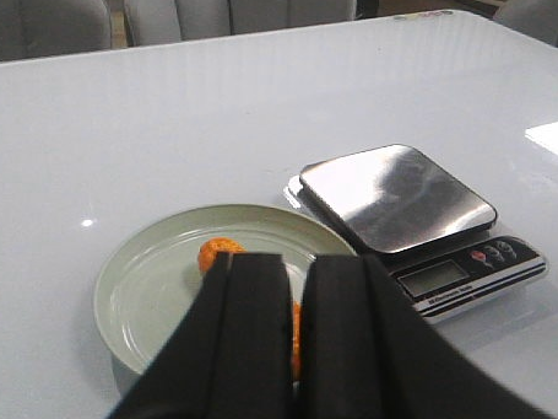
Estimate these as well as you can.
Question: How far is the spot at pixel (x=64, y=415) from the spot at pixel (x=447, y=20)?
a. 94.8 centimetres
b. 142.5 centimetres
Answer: a

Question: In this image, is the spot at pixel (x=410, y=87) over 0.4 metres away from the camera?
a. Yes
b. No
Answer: a

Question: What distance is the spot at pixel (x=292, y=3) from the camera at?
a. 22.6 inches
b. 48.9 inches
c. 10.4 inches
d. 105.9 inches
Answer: b

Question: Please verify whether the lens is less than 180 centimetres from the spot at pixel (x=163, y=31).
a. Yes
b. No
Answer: a

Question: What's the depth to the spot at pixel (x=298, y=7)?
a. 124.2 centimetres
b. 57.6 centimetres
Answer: a

